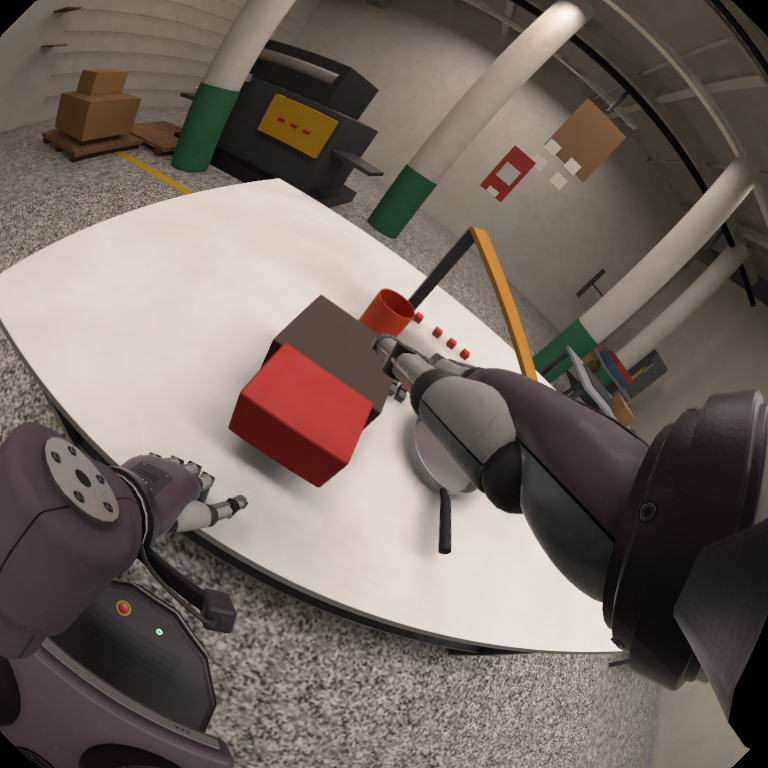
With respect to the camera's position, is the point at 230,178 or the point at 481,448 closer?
the point at 481,448

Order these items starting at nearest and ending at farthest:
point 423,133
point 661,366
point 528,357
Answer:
point 528,357, point 661,366, point 423,133

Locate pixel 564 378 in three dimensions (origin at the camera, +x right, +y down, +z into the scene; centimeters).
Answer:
(332.6, -10.1, 509.4)

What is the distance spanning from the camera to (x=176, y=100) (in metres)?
3.469

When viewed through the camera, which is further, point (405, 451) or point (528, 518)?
point (405, 451)

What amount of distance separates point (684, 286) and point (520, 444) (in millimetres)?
9737

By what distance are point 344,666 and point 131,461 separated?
129.4 cm

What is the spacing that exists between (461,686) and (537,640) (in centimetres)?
110.7

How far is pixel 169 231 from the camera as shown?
593mm

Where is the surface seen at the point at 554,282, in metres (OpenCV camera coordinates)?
(4.435, -2.640, 6.994)

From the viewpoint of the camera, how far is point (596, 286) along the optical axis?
21.841 ft

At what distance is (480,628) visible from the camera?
44.6 centimetres

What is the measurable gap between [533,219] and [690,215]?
4.545 m

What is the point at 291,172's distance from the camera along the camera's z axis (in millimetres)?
2836

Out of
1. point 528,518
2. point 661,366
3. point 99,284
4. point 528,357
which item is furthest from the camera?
point 661,366

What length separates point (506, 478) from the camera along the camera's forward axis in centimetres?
7.5

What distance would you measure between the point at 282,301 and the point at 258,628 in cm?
114.5

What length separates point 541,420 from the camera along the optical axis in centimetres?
7.5

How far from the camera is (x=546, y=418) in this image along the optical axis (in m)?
0.074

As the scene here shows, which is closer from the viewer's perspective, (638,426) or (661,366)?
(661,366)

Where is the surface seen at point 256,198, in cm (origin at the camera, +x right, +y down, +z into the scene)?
(-46.1, -67.0, 92.5)

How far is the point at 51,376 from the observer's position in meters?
0.281

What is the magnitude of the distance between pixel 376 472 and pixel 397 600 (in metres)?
0.233
